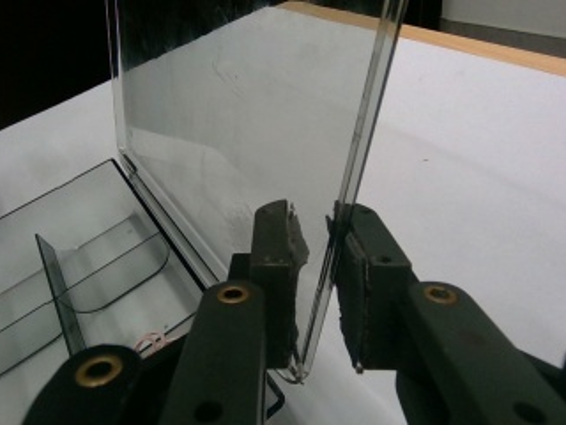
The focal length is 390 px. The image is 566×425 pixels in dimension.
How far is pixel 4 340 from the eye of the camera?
0.20 meters

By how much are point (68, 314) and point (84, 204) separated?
71mm

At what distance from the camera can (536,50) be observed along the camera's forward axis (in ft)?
4.67

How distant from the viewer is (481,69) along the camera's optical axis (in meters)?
0.30

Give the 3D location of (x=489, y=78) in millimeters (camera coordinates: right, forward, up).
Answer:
(155, 288, 100)

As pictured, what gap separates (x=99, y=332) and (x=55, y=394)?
16.2 cm

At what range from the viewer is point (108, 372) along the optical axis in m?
0.06

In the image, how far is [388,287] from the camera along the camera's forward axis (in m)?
0.07

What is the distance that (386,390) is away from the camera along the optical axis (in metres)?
0.15

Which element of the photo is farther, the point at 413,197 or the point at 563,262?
the point at 413,197

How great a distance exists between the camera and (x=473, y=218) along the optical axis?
203 millimetres

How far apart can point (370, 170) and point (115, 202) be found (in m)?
0.16

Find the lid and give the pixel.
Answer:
(243, 114)

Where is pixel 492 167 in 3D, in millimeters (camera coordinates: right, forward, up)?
(123, 225, 26)

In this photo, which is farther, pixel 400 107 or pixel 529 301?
pixel 400 107

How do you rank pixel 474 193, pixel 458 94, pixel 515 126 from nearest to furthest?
pixel 474 193 → pixel 515 126 → pixel 458 94

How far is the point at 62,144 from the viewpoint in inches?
13.83
